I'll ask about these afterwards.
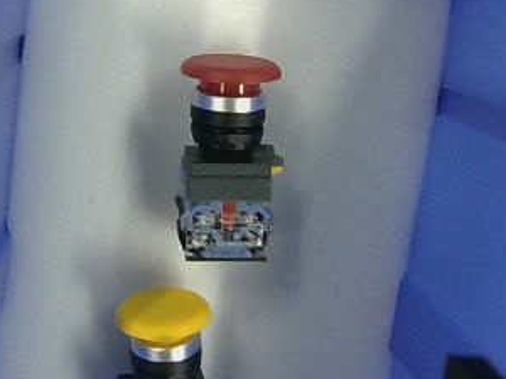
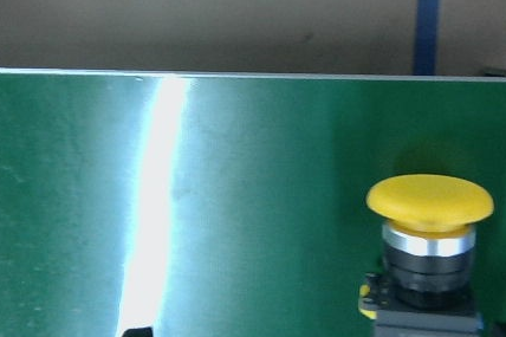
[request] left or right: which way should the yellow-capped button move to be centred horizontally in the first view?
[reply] right
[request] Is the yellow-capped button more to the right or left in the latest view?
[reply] right
